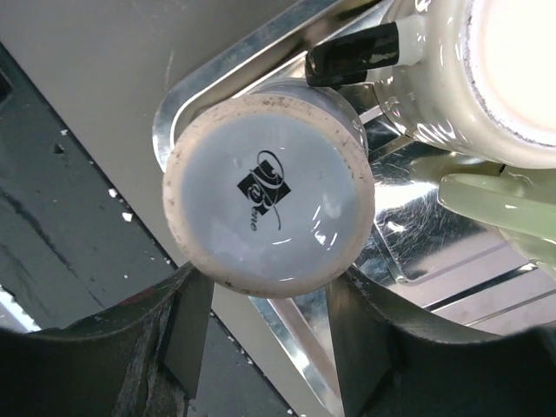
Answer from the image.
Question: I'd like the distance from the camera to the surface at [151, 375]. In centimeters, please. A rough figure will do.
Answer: Its depth is about 7 centimetres.

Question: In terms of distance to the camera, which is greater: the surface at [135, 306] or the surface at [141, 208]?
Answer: the surface at [141, 208]

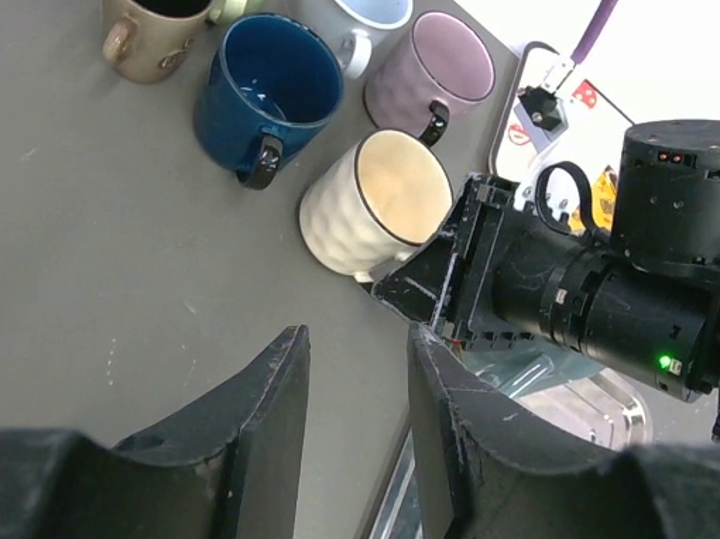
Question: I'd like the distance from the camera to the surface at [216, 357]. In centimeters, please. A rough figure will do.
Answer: Its depth is about 37 centimetres.

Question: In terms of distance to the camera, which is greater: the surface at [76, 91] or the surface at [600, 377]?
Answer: the surface at [600, 377]

